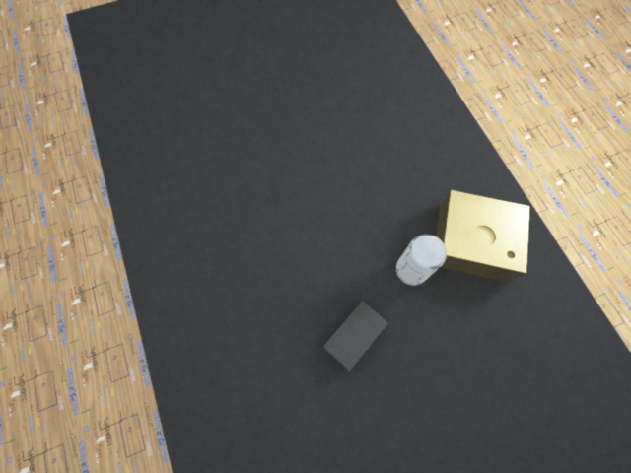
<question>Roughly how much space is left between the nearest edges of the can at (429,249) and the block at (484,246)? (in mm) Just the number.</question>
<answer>11</answer>
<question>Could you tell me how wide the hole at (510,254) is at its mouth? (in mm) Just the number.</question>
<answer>16</answer>
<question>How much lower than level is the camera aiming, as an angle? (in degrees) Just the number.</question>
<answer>69</answer>
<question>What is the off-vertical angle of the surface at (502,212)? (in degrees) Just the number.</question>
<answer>90</answer>
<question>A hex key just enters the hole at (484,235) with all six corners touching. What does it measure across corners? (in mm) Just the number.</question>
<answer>43</answer>
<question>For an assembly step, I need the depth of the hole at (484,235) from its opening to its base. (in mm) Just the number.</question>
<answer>5</answer>
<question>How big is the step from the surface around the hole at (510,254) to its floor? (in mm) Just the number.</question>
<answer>9</answer>
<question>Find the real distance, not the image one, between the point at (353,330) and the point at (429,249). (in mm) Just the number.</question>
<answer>204</answer>
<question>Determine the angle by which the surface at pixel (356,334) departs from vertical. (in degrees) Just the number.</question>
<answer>90</answer>
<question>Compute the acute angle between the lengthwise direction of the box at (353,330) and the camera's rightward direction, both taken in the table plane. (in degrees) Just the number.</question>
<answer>48</answer>
